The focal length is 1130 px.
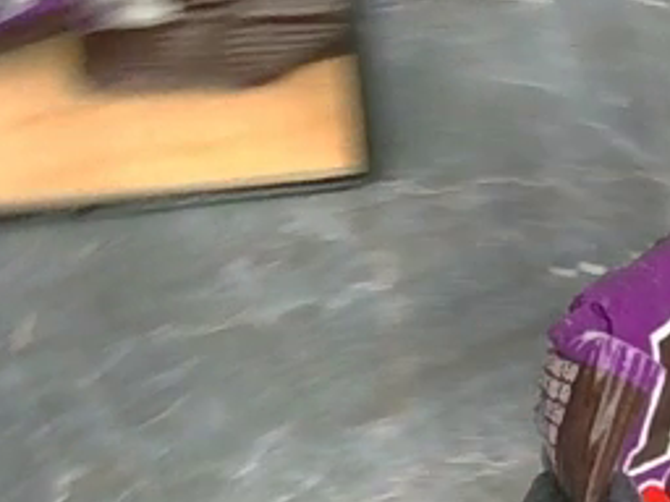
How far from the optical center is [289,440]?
275 millimetres

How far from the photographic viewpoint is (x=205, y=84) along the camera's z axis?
27.4 centimetres

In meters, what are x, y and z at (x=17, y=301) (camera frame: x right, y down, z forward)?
(-0.072, 0.013, 0.288)

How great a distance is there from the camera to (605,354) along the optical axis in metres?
0.134

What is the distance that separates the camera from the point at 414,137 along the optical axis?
289 millimetres

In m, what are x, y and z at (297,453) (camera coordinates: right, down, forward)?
(-0.008, 0.048, 0.275)

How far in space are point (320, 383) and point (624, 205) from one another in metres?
0.087

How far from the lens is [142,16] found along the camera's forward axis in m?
0.268

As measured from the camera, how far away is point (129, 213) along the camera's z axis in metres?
0.291

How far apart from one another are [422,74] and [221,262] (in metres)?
0.069

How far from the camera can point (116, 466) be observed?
278 millimetres

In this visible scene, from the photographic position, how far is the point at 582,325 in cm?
13.9

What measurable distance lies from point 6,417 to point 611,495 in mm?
188

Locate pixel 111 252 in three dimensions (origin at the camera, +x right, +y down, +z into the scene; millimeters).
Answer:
(-51, 1, 289)

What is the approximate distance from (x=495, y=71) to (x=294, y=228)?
0.064 m

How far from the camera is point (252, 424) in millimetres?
277

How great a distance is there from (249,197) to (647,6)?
4.46 inches
